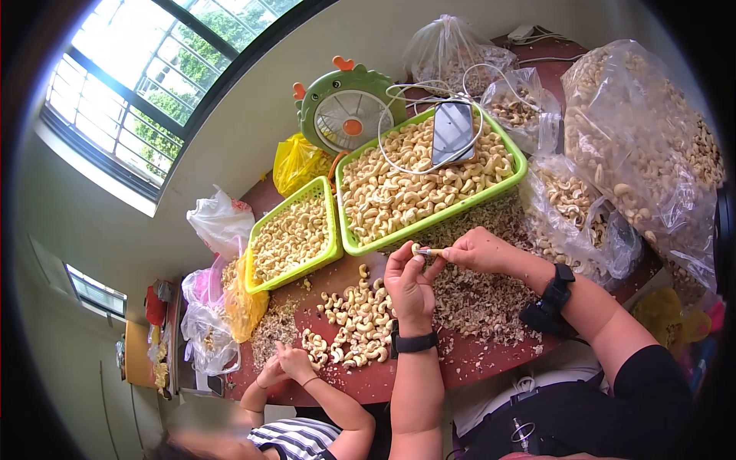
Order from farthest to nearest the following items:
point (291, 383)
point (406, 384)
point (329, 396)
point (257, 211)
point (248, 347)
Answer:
point (257, 211) → point (248, 347) → point (291, 383) → point (329, 396) → point (406, 384)

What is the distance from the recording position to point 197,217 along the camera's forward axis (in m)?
0.71

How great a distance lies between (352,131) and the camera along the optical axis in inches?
19.61

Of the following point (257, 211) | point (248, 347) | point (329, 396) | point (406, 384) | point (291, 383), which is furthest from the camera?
point (257, 211)

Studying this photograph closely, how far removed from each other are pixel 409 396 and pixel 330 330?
0.24m

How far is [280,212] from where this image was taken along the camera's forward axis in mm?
638

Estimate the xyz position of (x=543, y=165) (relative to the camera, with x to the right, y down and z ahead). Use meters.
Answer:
(0.283, -0.127, 0.306)

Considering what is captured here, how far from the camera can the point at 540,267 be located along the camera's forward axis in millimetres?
252

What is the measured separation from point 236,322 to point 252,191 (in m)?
0.63

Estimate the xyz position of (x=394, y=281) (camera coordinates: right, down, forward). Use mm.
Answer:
(29, 58, 341)

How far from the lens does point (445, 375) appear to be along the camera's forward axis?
33.2 centimetres

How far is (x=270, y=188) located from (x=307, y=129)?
53.1 centimetres

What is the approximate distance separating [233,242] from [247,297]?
0.29m

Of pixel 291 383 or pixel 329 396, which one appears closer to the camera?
pixel 329 396

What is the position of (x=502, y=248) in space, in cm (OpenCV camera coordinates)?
(17.0, 1.0, 28.2)

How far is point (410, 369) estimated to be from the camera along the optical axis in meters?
0.30

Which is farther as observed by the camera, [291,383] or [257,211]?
[257,211]

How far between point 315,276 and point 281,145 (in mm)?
429

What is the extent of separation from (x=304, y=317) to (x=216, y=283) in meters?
0.51

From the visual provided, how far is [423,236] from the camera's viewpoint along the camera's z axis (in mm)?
440

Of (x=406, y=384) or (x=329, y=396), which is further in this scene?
(x=329, y=396)

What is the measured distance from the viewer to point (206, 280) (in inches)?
30.52

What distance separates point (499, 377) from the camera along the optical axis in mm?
359
